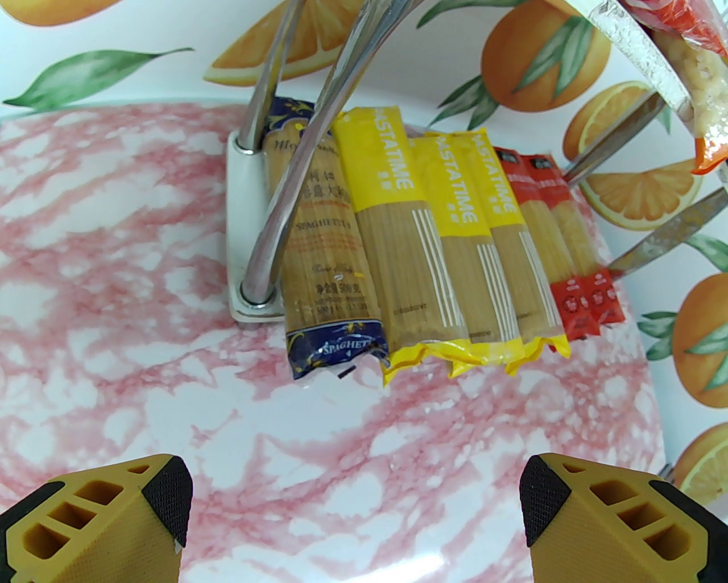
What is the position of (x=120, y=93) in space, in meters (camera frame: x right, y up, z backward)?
(-0.319, 0.275, -0.393)

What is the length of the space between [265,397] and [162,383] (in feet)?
0.30

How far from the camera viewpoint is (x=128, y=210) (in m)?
0.34

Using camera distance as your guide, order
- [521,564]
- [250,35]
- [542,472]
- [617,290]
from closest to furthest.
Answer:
[542,472], [521,564], [250,35], [617,290]

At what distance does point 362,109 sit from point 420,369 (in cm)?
28.9

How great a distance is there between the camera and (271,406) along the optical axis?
0.32 metres

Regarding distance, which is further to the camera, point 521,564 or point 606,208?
point 606,208

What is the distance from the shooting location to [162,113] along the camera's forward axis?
40.4 cm

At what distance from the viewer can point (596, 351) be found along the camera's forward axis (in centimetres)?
52.6

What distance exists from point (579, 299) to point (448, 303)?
7.86 inches

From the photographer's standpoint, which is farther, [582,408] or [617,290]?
[617,290]

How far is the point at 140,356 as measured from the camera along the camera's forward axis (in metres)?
0.29

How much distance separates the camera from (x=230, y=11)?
34.4 cm

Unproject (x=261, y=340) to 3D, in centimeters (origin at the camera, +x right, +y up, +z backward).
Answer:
(-8.3, -4.2, -34.3)

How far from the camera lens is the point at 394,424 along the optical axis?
357 mm

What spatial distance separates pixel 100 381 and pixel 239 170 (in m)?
0.23

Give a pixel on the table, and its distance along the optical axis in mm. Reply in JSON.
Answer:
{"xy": [113, 228], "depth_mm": 326}

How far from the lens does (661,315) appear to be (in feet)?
1.97
